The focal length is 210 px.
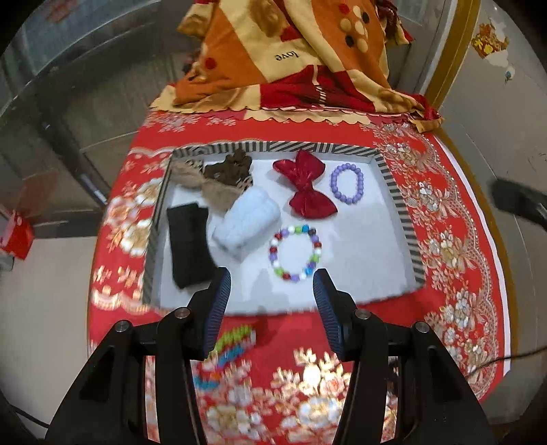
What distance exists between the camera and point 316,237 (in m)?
0.26

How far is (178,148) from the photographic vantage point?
0.28 m

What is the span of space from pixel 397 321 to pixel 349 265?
0.343 feet

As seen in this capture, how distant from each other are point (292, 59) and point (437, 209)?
1.482 feet

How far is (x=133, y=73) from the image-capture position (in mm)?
468

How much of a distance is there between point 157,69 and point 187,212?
624mm

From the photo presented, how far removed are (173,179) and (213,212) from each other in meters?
0.08

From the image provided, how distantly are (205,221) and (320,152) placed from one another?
0.657 feet

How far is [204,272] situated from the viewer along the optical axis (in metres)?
0.21

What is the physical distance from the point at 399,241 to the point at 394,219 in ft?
0.11

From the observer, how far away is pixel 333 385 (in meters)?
0.18

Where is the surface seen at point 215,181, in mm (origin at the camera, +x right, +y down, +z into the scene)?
(-70, -52, 254)

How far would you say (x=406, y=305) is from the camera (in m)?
0.23

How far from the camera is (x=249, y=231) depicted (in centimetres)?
22.8

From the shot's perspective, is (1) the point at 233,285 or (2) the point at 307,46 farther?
(2) the point at 307,46

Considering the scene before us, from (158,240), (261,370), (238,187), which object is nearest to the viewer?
(261,370)

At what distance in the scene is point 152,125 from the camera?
1.193 feet

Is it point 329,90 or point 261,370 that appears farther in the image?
point 329,90

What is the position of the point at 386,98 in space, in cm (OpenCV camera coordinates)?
(29.0, -31.6, 40.4)

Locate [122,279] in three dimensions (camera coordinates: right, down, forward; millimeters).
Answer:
(-197, 74, 223)

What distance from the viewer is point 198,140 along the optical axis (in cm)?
34.8

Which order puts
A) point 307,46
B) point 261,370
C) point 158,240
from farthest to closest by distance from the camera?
point 307,46 > point 158,240 > point 261,370

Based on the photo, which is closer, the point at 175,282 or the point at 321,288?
the point at 321,288
